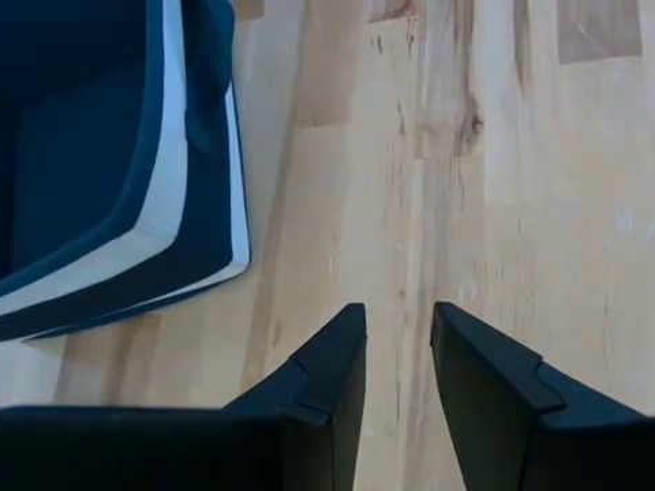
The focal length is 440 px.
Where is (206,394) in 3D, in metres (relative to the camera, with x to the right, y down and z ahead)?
(-0.079, 0.098, 0.289)

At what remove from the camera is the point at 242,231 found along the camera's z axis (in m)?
0.292

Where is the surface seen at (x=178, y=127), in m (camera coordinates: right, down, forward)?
(-0.070, -0.055, 0.210)

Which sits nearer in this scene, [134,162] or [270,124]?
[134,162]

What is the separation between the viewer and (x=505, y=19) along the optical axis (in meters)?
0.284

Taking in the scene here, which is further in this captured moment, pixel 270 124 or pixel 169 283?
pixel 270 124

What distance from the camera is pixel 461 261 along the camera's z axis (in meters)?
0.253

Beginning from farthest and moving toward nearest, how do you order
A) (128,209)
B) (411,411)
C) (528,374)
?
(411,411), (128,209), (528,374)

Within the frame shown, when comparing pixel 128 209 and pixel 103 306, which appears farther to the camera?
pixel 103 306

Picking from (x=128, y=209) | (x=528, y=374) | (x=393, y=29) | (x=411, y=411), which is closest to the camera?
(x=528, y=374)

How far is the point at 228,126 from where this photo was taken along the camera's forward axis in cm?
30.5

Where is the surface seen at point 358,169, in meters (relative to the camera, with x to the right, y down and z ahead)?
(0.021, -0.050, 0.294)

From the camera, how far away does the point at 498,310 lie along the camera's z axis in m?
0.238

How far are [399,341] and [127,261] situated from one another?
0.149 meters

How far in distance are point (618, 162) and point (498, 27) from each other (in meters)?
0.119

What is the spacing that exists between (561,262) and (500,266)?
0.104ft

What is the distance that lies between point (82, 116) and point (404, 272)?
1.089 ft

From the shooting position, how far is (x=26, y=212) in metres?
0.400

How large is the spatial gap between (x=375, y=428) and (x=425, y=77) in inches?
8.86

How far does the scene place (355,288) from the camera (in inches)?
10.71

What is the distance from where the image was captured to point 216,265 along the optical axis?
0.847ft

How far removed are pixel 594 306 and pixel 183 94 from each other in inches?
9.22

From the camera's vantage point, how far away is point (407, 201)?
275 mm
